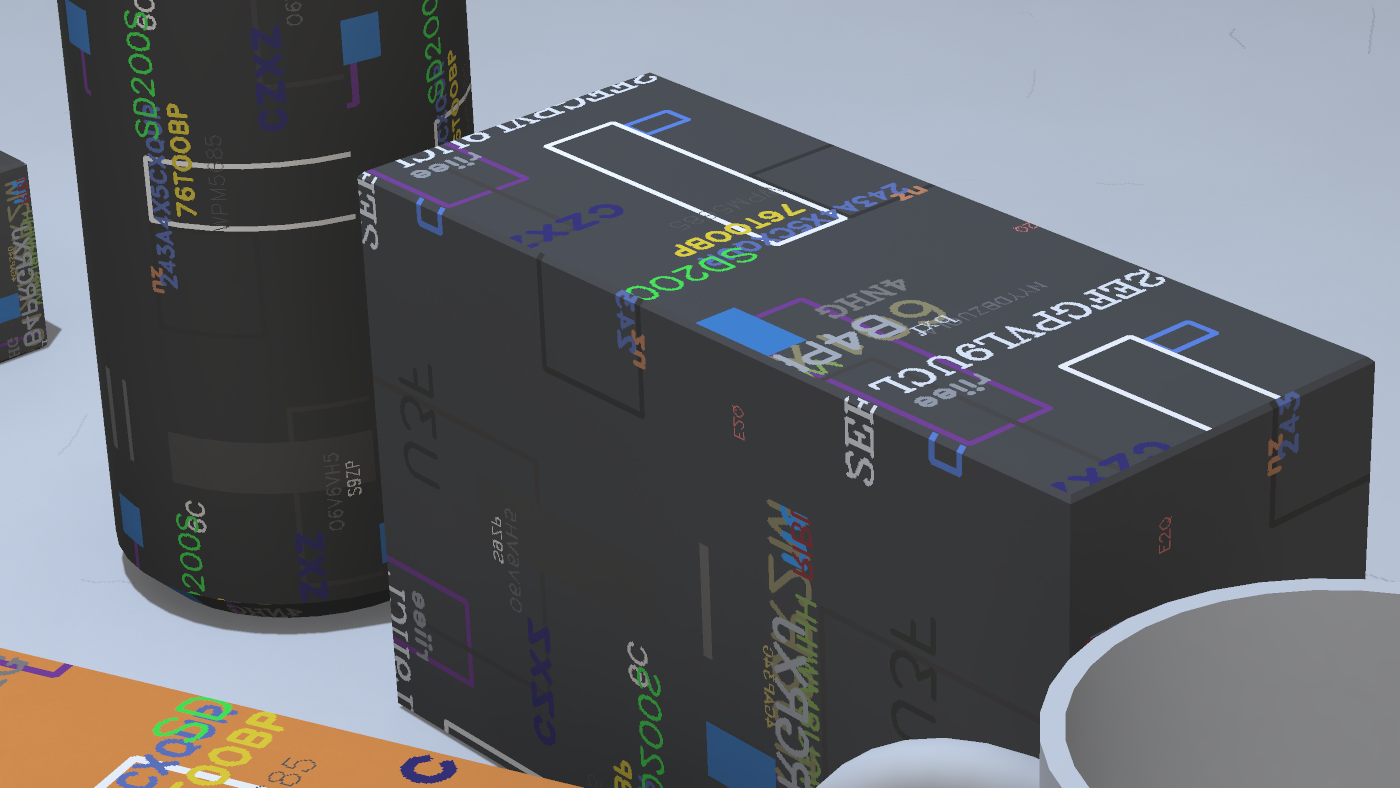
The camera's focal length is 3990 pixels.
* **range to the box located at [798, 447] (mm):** 550
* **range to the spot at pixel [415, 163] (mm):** 617
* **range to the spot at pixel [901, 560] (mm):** 541
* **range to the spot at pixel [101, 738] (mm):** 602
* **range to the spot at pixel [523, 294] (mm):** 590
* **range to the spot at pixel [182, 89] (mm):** 637
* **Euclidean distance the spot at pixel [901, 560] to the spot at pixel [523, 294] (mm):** 82
